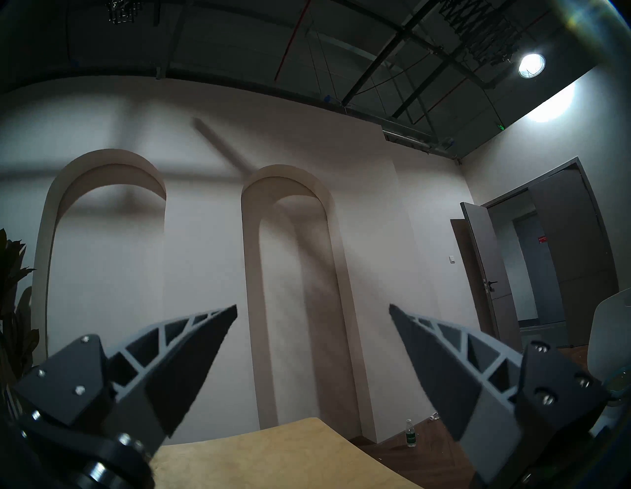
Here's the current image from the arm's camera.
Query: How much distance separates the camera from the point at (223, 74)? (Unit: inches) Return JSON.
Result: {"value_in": 83.3}
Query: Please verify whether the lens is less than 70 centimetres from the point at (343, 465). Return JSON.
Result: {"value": true}
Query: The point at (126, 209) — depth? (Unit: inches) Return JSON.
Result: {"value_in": 60.2}
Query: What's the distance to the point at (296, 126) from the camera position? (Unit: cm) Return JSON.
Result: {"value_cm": 218.8}
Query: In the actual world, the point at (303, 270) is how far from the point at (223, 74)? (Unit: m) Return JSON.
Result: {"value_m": 2.029}
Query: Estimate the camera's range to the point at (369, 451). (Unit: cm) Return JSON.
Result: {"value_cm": 143.6}
